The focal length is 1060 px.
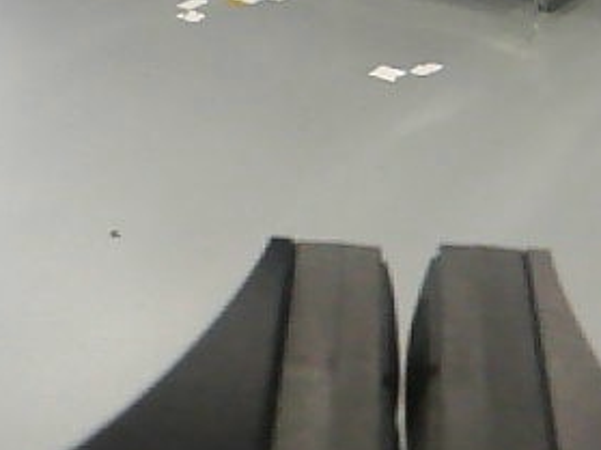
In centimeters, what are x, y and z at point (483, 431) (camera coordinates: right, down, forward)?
(1.5, 1.7, 9.2)

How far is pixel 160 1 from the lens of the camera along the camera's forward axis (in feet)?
8.254

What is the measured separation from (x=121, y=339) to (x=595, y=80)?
1020mm

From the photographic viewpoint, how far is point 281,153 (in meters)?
1.875

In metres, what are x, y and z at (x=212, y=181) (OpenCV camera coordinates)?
(-0.151, -0.074, 1.824)

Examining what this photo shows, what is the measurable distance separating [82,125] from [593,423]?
2002mm

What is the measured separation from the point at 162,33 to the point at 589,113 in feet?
3.225

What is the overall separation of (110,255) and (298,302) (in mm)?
1600

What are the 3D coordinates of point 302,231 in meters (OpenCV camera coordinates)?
(0.003, 0.009, 1.674)

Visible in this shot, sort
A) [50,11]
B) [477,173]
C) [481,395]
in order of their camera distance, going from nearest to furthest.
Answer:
[481,395] → [477,173] → [50,11]

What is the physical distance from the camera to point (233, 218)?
172.4 centimetres

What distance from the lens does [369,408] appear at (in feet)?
0.314

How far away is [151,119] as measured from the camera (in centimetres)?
203.2

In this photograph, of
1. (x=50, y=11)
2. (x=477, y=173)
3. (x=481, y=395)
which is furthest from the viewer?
(x=50, y=11)

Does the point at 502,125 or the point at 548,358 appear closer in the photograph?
the point at 548,358

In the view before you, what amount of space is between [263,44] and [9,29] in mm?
618

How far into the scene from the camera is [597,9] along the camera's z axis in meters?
2.236

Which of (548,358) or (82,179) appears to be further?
(82,179)

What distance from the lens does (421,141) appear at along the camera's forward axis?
1859 millimetres

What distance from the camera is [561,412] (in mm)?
94

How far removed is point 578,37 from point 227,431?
2.162m

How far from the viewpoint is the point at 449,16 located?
228.7 centimetres
